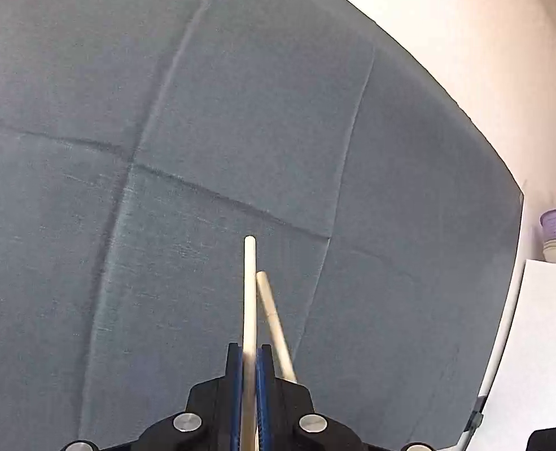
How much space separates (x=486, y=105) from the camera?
0.573 metres

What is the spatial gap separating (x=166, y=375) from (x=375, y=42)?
0.454 meters

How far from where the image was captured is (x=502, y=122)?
2.022ft

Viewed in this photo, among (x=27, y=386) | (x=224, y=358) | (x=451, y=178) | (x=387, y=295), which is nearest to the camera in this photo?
(x=27, y=386)

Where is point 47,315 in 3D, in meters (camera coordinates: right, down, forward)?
(-0.178, 0.066, 0.219)

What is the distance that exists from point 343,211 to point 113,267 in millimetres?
239

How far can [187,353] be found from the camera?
28.2 centimetres

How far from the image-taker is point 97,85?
23.5 cm

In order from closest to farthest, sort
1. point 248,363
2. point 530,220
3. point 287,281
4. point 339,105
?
point 248,363
point 287,281
point 339,105
point 530,220

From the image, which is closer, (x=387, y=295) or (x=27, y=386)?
(x=27, y=386)

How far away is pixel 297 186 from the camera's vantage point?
1.107 feet

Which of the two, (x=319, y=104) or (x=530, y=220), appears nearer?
(x=319, y=104)

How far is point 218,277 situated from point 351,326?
18.1 centimetres

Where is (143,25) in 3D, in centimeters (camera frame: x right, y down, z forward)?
(-11.1, -18.0, 25.2)

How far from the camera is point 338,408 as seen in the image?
15.24 inches

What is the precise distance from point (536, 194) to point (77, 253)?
3.366 ft

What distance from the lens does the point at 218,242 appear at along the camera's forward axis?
294 mm

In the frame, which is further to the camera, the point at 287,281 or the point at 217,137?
the point at 287,281

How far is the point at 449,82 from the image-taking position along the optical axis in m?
0.495

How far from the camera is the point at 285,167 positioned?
33.0 centimetres

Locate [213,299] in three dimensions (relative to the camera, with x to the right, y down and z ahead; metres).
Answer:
(-0.056, 0.064, 0.293)

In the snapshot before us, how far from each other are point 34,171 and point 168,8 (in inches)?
7.34

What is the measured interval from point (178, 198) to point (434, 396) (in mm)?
547
